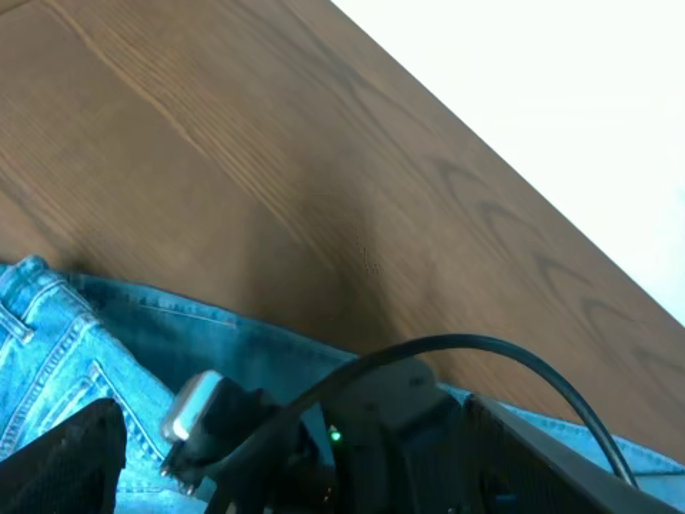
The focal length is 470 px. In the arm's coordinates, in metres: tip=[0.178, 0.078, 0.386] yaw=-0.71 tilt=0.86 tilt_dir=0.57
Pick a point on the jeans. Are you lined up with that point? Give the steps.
Jeans: pixel (64, 340)
Going straight down, the gripper lands at: (190, 426)
Offset right in the picture ≈ -0.089 m
Offset up in the picture ≈ 0.067 m
Picture right, in the arm's axes = (cos(yaw), sin(yaw)) = (cos(-0.71), sin(-0.71)) = (0.758, -0.652)
Picture up, in the arm's axes = (-sin(yaw), cos(yaw)) = (0.652, 0.758)
Move = offset right × picture right + offset up × picture up = -0.089 × (0.758, -0.652) + 0.067 × (0.652, 0.758) = (-0.024, 0.109) m
Target = tip + move = (0.178, 0.078) + (-0.024, 0.109) = (0.154, 0.187) m
Distance to move = √((-0.024)² + 0.109²) = 0.112 m
Lined up (within 0.02 m)? 0.112 ≥ 0.02, so no
